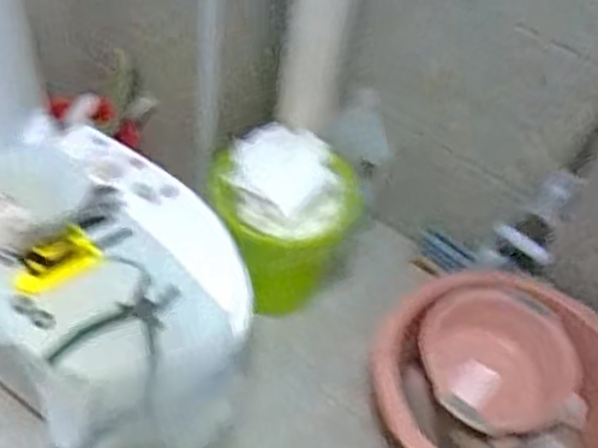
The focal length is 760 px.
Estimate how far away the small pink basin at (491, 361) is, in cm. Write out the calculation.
Opposite edges: (421, 360), (579, 360)
Real size: about 27.4 cm
Size in pixels = 579 - 421 = 158 px
Depth = focal length * real size / size in pixels = 760 * 27.4 / 158 = 131.8 cm
